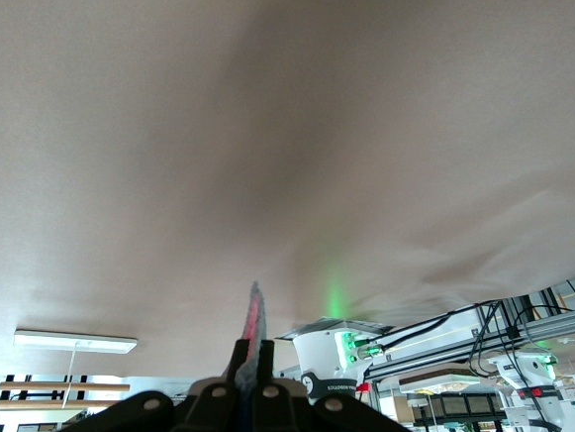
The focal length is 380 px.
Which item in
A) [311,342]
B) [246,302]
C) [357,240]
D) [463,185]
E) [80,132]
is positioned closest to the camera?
[80,132]

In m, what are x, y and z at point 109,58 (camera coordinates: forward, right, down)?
(0.256, -0.120, -0.105)

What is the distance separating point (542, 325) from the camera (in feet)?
3.669

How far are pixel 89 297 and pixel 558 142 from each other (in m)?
0.667

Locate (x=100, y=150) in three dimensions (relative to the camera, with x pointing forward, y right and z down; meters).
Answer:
(0.328, -0.162, -0.057)

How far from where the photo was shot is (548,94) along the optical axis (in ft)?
1.025

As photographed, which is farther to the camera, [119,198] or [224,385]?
[119,198]

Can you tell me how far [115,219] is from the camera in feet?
1.391

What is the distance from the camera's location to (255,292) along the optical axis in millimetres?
178

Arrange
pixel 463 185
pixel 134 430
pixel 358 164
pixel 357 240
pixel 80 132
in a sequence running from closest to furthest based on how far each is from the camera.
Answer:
pixel 134 430, pixel 80 132, pixel 358 164, pixel 463 185, pixel 357 240

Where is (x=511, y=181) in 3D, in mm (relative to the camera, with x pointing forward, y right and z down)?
(416, 242, -37)

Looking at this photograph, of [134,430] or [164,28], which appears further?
[164,28]

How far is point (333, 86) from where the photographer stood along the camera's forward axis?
29.0 cm

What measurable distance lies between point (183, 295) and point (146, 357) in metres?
0.491

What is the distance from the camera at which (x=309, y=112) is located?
0.311m

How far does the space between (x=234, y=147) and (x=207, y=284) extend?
1.074ft

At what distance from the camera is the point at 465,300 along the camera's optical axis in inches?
30.33

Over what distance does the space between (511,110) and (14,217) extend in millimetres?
499

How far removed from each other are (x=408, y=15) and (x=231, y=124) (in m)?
0.151

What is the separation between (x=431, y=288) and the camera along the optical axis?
0.691 meters

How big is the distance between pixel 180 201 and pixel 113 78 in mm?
157

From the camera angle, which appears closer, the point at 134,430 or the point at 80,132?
the point at 134,430

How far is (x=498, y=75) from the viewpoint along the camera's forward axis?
0.293m
